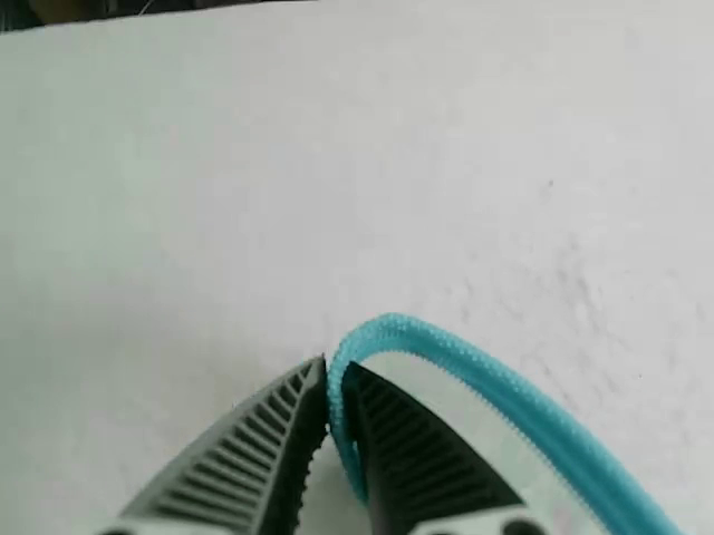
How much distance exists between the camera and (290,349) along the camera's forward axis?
32.9 cm

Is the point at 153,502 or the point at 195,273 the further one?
the point at 195,273

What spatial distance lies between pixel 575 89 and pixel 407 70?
0.132 meters

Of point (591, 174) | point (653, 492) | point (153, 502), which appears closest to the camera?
point (153, 502)

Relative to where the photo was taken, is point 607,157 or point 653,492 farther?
point 607,157

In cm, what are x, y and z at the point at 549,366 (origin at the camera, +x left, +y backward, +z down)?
(-12.5, -32.8, 6.4)

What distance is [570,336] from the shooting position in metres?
0.334

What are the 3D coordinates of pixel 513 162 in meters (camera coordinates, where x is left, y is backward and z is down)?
(-0.116, -0.375, -0.078)

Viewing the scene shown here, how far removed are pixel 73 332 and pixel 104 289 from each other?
33mm

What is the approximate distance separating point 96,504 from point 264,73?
319 mm

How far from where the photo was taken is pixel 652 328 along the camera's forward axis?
33.7 cm

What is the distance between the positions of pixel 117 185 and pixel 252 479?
0.328 metres

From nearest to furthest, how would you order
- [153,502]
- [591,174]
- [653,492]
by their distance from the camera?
[153,502]
[653,492]
[591,174]

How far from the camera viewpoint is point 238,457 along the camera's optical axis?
0.093 metres

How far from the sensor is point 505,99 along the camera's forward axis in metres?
0.392

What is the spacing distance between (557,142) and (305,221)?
0.653 ft

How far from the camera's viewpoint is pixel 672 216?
14.33 inches

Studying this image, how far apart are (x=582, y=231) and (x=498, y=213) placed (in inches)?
2.38

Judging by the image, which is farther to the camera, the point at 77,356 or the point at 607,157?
the point at 607,157

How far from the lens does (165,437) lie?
0.312m

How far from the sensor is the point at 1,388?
1.047 ft

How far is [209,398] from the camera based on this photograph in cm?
31.9

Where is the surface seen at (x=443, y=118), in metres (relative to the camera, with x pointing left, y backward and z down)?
(-0.066, -0.386, -0.113)
